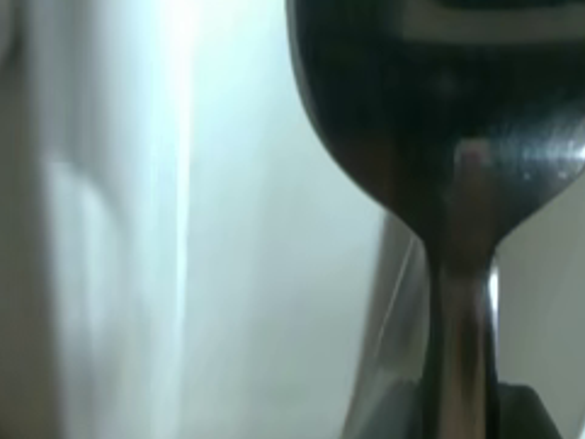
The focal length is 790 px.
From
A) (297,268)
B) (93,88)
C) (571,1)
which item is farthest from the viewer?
(297,268)

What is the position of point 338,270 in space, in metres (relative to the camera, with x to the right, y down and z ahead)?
(0.012, 0.012, 0.195)

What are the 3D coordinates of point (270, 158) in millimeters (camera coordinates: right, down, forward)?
(-4, -13, 173)

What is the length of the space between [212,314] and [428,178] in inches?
5.01

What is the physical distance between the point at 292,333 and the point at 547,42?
0.145 metres

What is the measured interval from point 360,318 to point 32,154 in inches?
3.46

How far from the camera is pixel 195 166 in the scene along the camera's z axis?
171 mm

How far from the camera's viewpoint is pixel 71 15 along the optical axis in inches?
5.82

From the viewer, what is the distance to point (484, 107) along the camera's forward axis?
0.243ft

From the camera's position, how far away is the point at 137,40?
0.152 meters

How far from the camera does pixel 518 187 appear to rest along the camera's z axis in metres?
0.077

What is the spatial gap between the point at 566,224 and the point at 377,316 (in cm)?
5.9

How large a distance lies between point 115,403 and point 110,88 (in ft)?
0.290

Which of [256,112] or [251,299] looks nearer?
[256,112]

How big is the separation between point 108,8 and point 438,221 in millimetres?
91

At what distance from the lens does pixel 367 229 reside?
188mm

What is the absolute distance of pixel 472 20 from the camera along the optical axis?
0.071 meters

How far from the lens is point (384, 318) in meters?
0.208

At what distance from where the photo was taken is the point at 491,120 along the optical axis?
0.074 metres

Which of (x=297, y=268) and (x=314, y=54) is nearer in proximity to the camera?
(x=314, y=54)

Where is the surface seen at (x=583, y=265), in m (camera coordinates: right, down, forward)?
(0.063, 0.011, 0.166)

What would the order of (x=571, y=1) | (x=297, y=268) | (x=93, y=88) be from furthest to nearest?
(x=297, y=268)
(x=93, y=88)
(x=571, y=1)
